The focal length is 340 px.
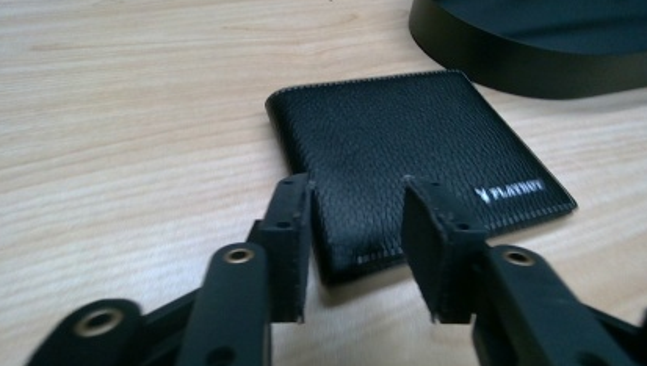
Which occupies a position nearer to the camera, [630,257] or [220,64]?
[630,257]

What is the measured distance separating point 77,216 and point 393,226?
126mm

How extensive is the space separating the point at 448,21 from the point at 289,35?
0.104 meters

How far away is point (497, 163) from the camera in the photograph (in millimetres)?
149

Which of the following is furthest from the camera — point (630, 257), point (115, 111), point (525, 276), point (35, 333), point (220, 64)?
point (220, 64)

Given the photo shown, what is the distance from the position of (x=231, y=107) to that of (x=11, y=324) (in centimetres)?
12.5

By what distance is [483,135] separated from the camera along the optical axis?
0.160m

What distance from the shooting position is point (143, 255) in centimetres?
12.8

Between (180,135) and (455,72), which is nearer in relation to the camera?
(180,135)

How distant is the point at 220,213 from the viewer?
141 mm

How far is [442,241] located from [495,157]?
0.097 m

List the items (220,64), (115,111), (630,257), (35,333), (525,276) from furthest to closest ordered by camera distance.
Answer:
(220,64), (115,111), (630,257), (35,333), (525,276)

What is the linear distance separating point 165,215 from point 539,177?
15.9cm

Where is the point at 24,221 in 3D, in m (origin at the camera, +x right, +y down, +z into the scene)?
(-0.119, 0.015, 0.134)

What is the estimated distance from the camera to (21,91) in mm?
182

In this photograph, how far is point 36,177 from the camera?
14.8cm

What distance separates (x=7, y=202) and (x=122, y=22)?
15.1 centimetres

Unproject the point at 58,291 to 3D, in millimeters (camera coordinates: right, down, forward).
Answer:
(-93, 38, 118)

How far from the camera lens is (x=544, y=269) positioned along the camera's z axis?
0.211ft

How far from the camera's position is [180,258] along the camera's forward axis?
0.128 m

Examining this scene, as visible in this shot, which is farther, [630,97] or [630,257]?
[630,97]

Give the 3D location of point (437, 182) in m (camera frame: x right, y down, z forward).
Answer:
(0.047, 0.000, 0.138)

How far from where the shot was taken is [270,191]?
15.0cm
